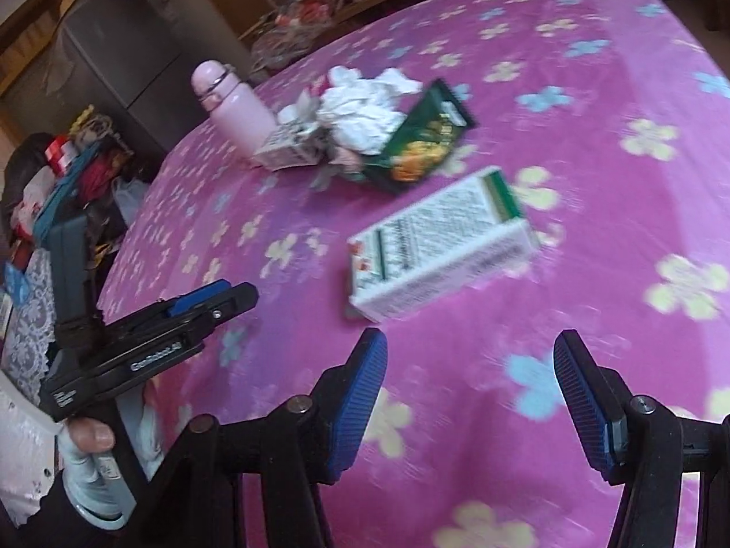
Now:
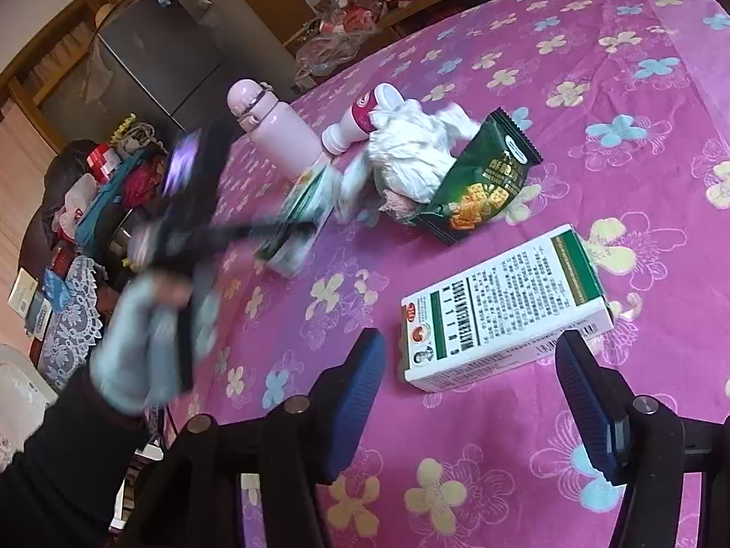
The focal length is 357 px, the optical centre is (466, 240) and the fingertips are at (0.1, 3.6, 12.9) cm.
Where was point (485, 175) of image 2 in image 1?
[425, 134]
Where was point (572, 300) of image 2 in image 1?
[497, 221]
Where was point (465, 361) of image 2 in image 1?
[404, 281]
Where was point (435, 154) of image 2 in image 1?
[376, 109]
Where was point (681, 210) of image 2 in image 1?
[599, 158]
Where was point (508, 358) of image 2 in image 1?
[443, 280]
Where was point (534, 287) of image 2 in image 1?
[464, 215]
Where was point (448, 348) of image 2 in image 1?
[388, 271]
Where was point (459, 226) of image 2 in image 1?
[401, 178]
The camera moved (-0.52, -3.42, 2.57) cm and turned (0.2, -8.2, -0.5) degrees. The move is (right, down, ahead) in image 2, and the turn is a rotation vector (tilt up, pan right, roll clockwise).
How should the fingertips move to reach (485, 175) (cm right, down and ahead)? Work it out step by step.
Match in image 1: (425, 134)
Lens distortion: too large to triangulate
Estimated depth ≈ 22.3 cm
Right of the camera = (x - centre x) * depth / focal length = (485 - 466) * 22.3 / 357 = 1.2 cm
Down from the camera = (y - centre y) * depth / focal length = (175 - 240) * 22.3 / 357 = -4.1 cm
From the fingertips = (right, down, depth) - fingertips = (1.2, -4.1, 22.3) - (0.1, 3.6, 12.9) = (1.1, -7.7, 9.4) cm
If I closed now, would that point be between the fingertips? no
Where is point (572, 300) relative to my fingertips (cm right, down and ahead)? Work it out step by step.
Match in image 1: (497, 221)
Lens distortion: small
Corrected for the turn = (497, 221) rotated by (-0.2, 8.2, 0.5) degrees = (550, 222)
Disparity in y = 222 - 300 = -78 px
Pixels from centre = 222 - 240 = -18 px
Depth = (focal length * move down - pixels from centre * move ahead) / disparity = (357 * (-3.42) - (-18) * 2.57) / (-78) = (-1220.94 - (-46.26)) / (-78) = -1174.68 / (-78) = 15.1 cm
Right of the camera ≈ 4.7 cm
Down from the camera ≈ 2.6 cm
From the fingertips = (right, down, depth) - fingertips = (4.7, 2.6, 15.1) - (0.1, 3.6, 12.9) = (4.6, -1.0, 2.2) cm
If I closed now, would that point be between the fingertips? no
